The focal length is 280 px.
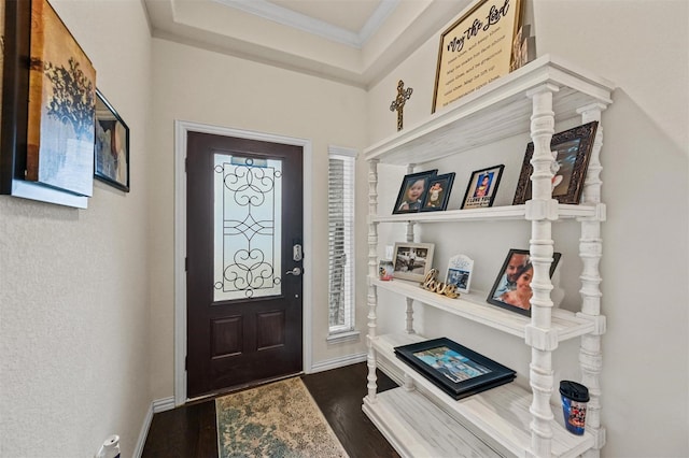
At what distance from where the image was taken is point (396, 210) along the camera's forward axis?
1.96 metres

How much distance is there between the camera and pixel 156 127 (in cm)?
208

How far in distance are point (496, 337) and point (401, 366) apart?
0.57 m

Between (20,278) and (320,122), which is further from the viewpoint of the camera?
(320,122)

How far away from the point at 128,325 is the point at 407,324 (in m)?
1.81

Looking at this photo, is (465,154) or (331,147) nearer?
(465,154)

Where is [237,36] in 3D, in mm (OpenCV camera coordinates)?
(-834, -1504, 2164)

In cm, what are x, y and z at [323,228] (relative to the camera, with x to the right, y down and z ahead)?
(-20, -1, 264)

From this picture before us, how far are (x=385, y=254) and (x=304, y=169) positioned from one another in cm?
108

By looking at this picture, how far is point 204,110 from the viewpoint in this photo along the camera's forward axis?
222 cm

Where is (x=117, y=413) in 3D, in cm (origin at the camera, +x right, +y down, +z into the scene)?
(-106, 86, 130)

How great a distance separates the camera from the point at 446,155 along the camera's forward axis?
74.9 inches

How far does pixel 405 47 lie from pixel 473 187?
144cm

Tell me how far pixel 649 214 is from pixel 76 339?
2053mm

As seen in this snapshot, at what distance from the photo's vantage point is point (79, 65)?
857mm

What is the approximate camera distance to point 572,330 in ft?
3.38

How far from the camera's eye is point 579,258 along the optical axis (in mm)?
1209

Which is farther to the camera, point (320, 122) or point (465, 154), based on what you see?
point (320, 122)

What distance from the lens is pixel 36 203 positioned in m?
0.71

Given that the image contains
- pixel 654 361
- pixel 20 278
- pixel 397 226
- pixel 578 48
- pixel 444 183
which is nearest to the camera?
pixel 20 278

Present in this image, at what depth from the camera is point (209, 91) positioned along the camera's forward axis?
7.35 feet

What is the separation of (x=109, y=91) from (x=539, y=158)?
180cm

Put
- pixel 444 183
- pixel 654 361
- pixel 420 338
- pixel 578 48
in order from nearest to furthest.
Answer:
pixel 654 361, pixel 578 48, pixel 444 183, pixel 420 338
